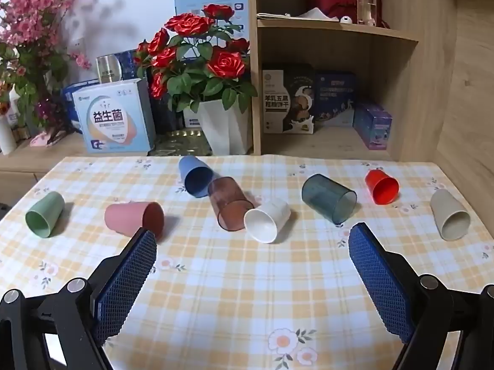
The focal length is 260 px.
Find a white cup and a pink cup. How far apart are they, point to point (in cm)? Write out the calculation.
White cup: pixel (267, 219), depth ≈ 43.8 cm
Pink cup: pixel (134, 217), depth ≈ 40.8 cm
Offset in the image plane ≈ 22.6 cm
Depth offset = 43.8 - 40.8 = 3.0 cm
Straight-line distance = √(offset in the image plane² + depth offset²) = √(22.6² + 3.0²) = 22.8 cm
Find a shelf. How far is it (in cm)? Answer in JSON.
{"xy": [339, 26], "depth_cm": 51.0}
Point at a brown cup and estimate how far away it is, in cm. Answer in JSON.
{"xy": [229, 204], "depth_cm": 43.5}
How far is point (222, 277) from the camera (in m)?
0.374
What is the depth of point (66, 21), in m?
0.850
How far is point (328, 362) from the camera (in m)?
0.241
